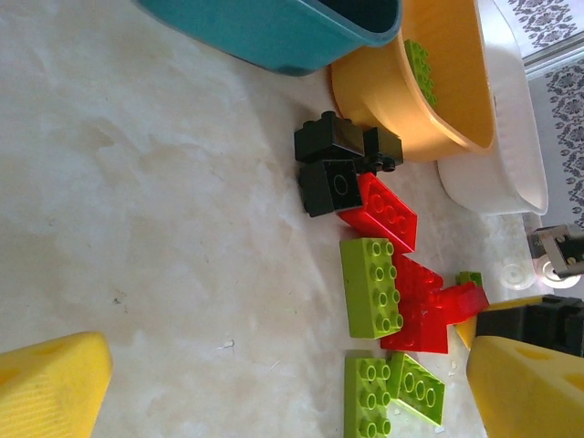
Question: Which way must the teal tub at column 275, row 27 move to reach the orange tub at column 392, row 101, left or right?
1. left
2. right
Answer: 2. right

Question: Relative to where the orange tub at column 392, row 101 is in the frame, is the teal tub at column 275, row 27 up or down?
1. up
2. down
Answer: 1. up

